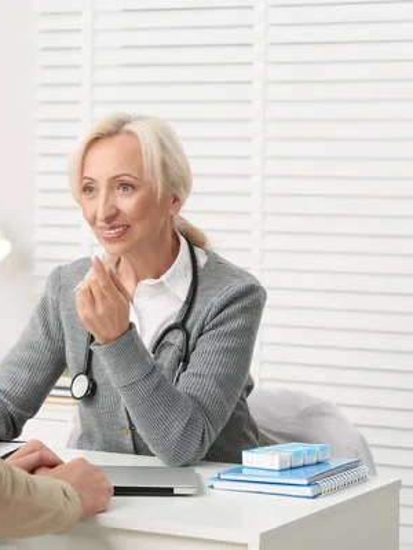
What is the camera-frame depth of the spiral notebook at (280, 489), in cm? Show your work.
Edges: (213, 488), (369, 475)
Real span across the view ~ 25.8 cm
Apparent span = sqrt((369 - 213)**2 + (488 - 475)**2) = 157 px
Focal length ~ 2180 px
Depth = focal length * real span / apparent span = 2180 * 25.8 / 157 = 358.2 cm
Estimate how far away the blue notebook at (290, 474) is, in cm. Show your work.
Edges: (217, 475), (362, 465)
Real span across the view ~ 24.1 cm
Apparent span = sqrt((362 - 217)**2 + (475 - 465)**2) = 145 px
Depth = focal length * real span / apparent span = 2180 * 24.1 / 145 = 362.3 cm
